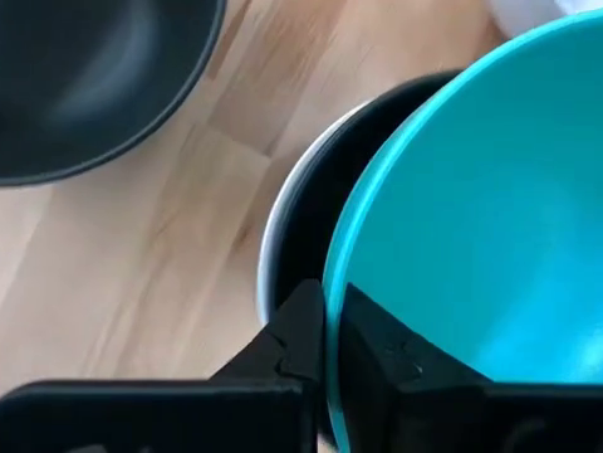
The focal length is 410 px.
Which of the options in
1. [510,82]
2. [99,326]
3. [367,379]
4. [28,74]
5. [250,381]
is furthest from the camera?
[99,326]

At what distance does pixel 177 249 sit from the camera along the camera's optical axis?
215 mm

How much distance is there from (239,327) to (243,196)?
2.85 inches

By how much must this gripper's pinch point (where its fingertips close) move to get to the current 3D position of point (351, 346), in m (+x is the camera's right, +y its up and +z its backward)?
(0.001, -0.003, 0.033)

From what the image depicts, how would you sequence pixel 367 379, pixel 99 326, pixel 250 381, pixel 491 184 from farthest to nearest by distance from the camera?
pixel 99 326 > pixel 491 184 > pixel 367 379 > pixel 250 381

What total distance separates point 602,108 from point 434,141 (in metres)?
0.056

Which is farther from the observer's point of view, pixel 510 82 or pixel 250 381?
pixel 510 82

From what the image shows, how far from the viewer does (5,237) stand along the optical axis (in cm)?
19.7

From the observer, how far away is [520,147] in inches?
5.10

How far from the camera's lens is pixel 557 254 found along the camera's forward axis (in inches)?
5.87

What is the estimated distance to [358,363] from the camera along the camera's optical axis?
7.2 centimetres

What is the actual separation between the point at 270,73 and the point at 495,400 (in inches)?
8.26

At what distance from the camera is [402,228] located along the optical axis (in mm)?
124

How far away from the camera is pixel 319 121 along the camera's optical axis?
22.6 cm

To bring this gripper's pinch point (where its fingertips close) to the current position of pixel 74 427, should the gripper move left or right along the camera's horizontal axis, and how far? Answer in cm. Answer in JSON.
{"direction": "left", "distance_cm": 2.8}

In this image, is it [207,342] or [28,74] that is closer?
[28,74]

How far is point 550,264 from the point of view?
15.0cm

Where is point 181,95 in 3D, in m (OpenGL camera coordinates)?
(-0.041, 0.045, -0.139)

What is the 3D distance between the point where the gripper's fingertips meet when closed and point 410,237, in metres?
0.035

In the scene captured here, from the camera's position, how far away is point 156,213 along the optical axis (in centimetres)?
21.1

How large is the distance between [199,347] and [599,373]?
18.1 centimetres

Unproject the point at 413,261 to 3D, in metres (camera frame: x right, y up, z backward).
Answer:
(0.036, -0.011, -0.130)

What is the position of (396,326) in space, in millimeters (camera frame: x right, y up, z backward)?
(18, -19, -77)

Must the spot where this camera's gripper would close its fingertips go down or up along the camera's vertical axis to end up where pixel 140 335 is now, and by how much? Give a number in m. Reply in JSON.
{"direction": "down", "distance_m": 0.038}

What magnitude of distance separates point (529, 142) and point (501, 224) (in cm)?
2.8
